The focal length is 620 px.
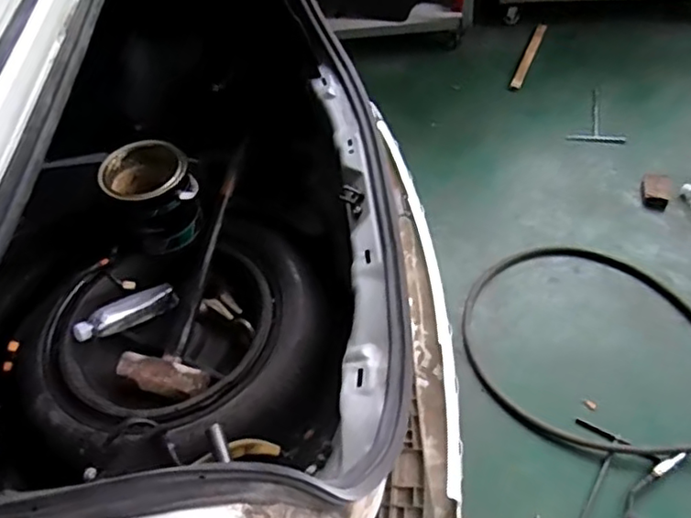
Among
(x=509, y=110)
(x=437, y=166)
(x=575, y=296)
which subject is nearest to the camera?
(x=575, y=296)

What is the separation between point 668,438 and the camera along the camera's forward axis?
1.380 meters

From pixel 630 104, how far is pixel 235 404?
1.955 meters

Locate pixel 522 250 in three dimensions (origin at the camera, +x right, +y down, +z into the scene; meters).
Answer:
(0.536, -0.026, 1.875)

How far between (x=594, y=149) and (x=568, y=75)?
0.449 meters

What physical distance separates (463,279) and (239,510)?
1.430 metres

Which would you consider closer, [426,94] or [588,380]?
[588,380]

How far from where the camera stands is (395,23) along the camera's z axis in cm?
256.9

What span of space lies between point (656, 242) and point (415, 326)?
1.089 metres

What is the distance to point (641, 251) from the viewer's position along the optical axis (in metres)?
1.806

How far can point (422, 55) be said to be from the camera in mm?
2554

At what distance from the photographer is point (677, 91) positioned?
2323 millimetres

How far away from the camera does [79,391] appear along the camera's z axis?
40.83 inches

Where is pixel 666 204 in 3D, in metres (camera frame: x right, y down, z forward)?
(0.988, -0.168, 1.907)

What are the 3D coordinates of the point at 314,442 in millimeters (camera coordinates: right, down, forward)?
(-52, 313, 1058)

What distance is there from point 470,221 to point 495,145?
42.1cm

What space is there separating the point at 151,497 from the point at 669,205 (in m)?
1.921

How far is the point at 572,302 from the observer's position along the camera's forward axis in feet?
5.589

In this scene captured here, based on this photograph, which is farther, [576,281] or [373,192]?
[576,281]

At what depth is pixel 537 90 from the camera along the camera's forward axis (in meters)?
2.386

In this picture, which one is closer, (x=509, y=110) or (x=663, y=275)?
(x=663, y=275)

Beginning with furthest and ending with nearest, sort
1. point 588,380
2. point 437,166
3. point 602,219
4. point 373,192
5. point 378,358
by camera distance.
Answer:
point 437,166, point 602,219, point 588,380, point 373,192, point 378,358

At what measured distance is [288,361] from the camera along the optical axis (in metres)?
1.049
